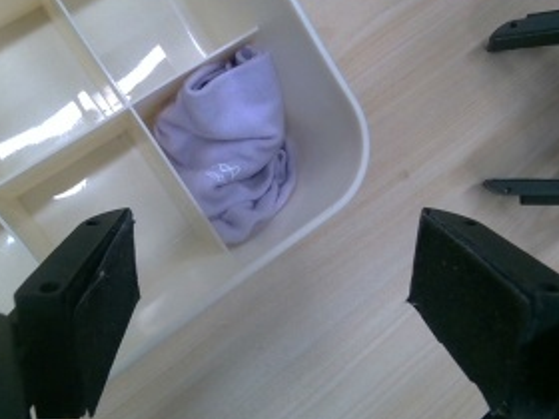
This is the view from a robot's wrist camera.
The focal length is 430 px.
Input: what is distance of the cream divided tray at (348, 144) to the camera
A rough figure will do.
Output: 15cm or so.
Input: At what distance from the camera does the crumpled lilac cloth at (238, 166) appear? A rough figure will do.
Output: I'd estimate 17cm.
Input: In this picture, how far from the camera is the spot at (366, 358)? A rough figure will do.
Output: The spot at (366, 358) sits about 24cm away.
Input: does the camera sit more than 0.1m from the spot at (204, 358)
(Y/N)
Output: Y
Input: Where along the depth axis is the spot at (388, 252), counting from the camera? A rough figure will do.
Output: I'd say 25cm.
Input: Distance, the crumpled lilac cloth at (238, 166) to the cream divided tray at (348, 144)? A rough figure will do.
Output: The distance is about 4cm.
